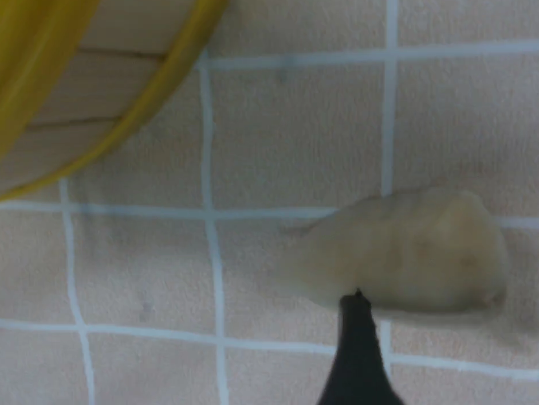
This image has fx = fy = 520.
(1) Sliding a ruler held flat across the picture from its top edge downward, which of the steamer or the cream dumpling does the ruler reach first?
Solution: the steamer
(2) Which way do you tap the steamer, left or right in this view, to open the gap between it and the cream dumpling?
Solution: left
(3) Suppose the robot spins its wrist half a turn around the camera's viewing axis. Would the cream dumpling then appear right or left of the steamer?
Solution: left
